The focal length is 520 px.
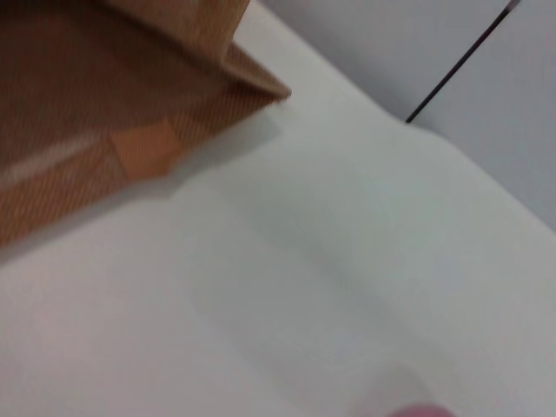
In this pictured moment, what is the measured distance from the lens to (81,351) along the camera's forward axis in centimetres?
26.3

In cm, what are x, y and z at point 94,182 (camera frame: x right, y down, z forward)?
(-11.0, -1.6, 30.6)

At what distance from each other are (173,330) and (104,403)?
48mm

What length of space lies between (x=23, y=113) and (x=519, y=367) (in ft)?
1.14

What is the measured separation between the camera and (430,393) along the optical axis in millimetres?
316

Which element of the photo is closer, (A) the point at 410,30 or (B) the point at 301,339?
(B) the point at 301,339

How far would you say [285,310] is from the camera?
1.019 feet

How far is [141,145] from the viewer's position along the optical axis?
329mm

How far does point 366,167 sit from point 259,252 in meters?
0.12

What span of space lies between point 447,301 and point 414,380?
6.4 cm

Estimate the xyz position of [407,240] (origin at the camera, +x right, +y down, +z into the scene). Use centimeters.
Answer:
(8.7, 2.1, 36.9)

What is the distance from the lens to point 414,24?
414mm

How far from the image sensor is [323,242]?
344 millimetres

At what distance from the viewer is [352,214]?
364mm

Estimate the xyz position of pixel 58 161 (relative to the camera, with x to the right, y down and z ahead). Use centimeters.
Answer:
(-13.0, -2.8, 30.5)

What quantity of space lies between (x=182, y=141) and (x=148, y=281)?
98 millimetres

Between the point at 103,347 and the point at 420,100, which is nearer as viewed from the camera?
the point at 103,347

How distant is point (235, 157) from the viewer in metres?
0.36

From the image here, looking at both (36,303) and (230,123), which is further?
(230,123)

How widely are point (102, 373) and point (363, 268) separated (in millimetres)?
169

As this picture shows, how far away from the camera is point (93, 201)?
0.986 feet
